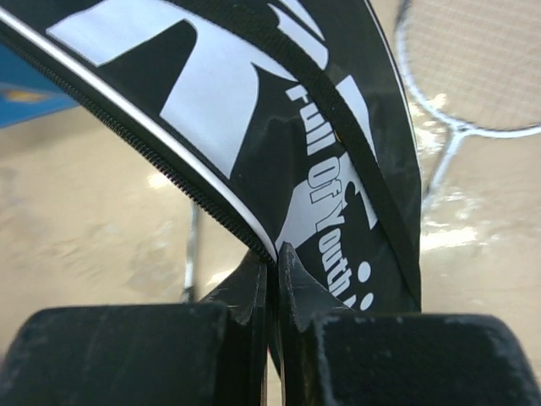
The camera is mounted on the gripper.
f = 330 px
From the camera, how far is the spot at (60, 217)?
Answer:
44.3 cm
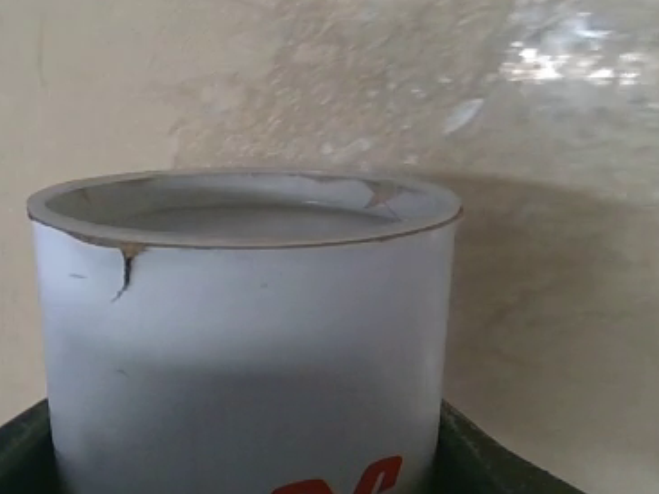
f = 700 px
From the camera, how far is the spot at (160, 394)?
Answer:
8.5 cm
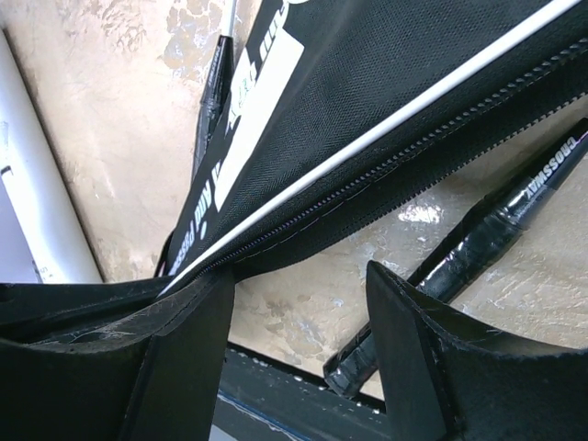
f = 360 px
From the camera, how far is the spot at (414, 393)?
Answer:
8.4 cm
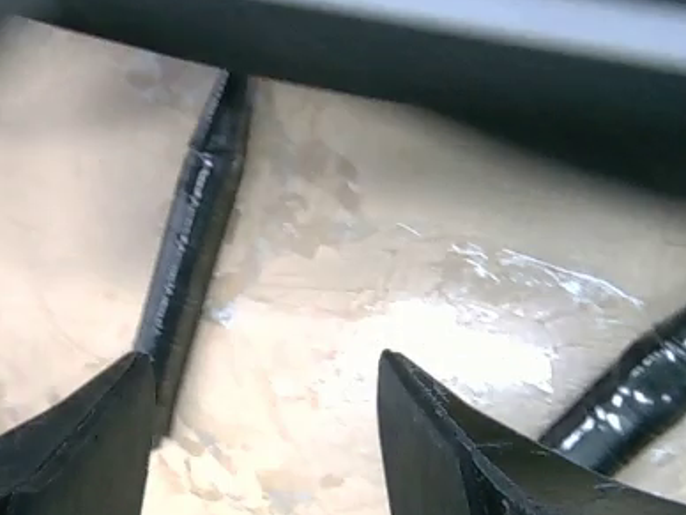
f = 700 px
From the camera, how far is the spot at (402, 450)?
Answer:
12.0 cm
